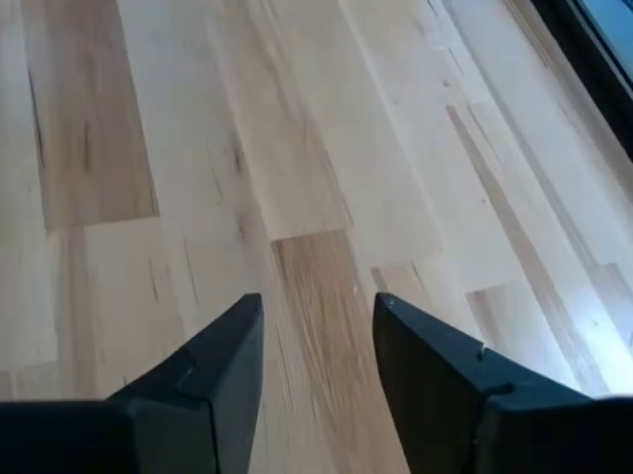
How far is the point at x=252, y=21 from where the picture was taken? ~24 centimeters
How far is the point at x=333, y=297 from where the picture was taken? ~19 centimeters
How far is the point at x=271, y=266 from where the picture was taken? ~19 centimeters
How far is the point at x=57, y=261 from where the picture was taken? ~16 centimeters
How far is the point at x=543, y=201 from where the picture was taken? ~27 centimeters
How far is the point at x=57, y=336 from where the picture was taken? ~15 centimeters
